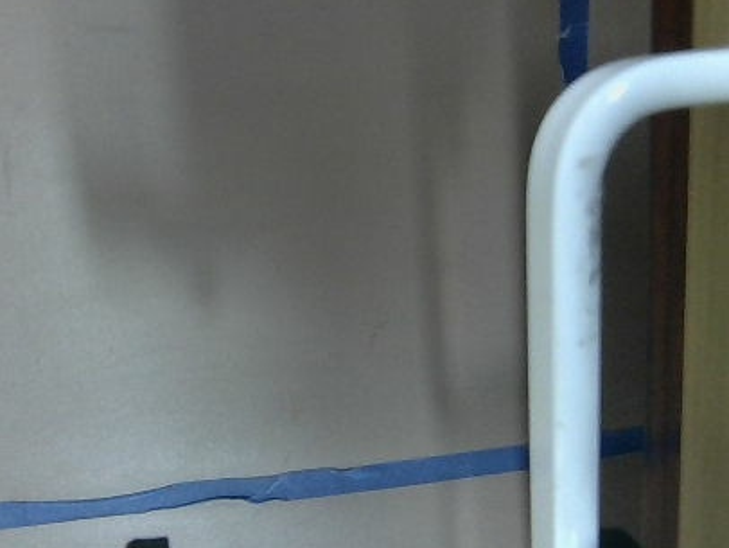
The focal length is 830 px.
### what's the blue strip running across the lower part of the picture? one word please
tape

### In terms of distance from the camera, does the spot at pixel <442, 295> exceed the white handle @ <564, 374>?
Yes

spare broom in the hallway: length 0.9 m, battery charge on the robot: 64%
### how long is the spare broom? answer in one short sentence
the spare broom is 0.9 m long.

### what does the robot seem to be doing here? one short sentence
it seems to be lining up with the white handle, maybe to pull something open.

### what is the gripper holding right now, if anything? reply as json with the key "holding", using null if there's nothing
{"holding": null}

